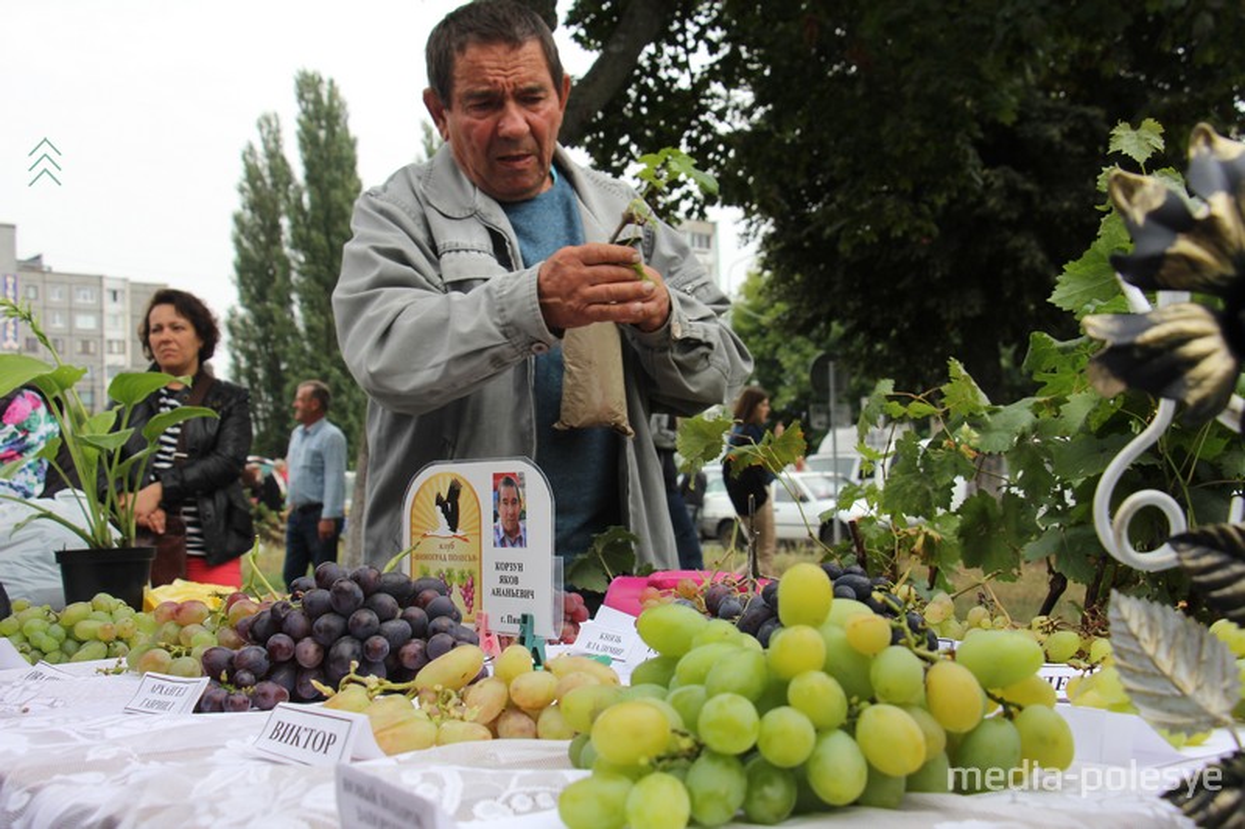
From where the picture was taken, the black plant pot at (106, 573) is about 197 cm away.
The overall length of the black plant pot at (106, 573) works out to 10 cm.
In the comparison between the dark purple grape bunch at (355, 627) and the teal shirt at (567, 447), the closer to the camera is the dark purple grape bunch.
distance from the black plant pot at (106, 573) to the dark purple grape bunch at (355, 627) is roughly 68 cm
